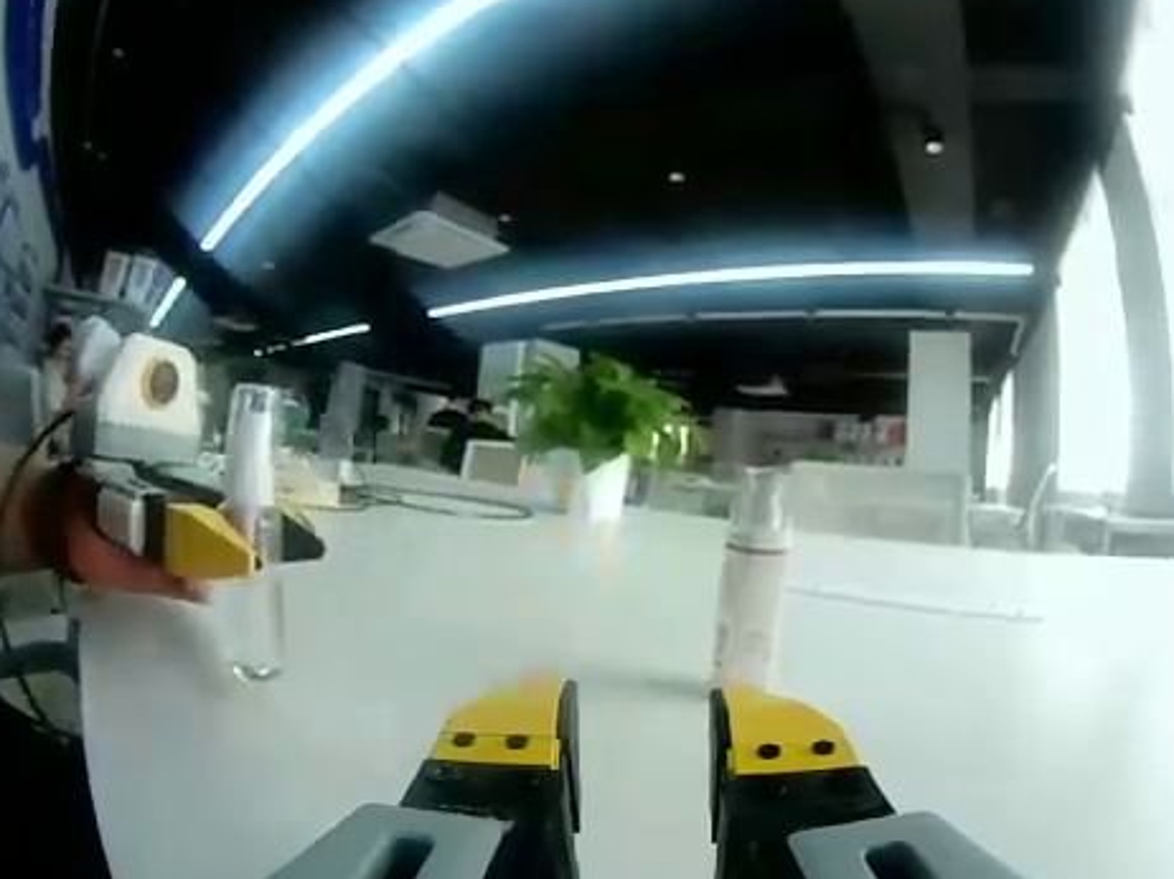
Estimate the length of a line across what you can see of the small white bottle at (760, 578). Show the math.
Real size ≈ 3.3 cm
Edges: (721, 573), (784, 581)
Size in the image = √((784 − 721)² + (581 − 573)²) = 64 px
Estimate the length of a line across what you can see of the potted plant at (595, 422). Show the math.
Real size ≈ 26.7 cm
Edges: (536, 360), (631, 459)
Size in the image = √((631 − 536)² + (459 − 360)²) = 137 px
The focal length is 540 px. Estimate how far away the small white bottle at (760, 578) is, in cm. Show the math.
Depth = focal length × real size ÷ size in the image = 540 × 3.3 ÷ 64 = 27.8 cm
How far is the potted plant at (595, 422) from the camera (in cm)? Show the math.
Depth = focal length × real size ÷ size in the image = 540 × 26.7 ÷ 137 = 105.2 cm
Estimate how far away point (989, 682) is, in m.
0.271
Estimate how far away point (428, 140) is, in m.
2.837
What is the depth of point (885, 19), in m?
1.660
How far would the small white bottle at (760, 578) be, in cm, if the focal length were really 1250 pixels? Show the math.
Depth = focal length × real size ÷ size in the image = 1250 × 3.3 ÷ 64 = 64.5 cm
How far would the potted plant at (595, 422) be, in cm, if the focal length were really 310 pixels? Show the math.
Depth = focal length × real size ÷ size in the image = 310 × 26.7 ÷ 137 = 60.4 cm
